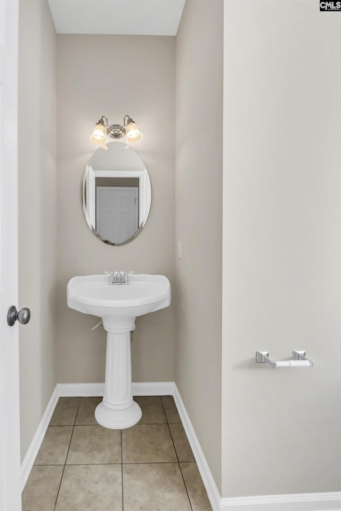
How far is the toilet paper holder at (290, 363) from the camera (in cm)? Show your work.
Opposite edges: (255, 360), (311, 360)
True size ≈ 21.6 cm
Size in the image = 311 - 255 = 56 px
Focal length ≈ 340 px
Depth = focal length × true size / size in the image = 340 × 21.6 / 56 = 131.1 cm
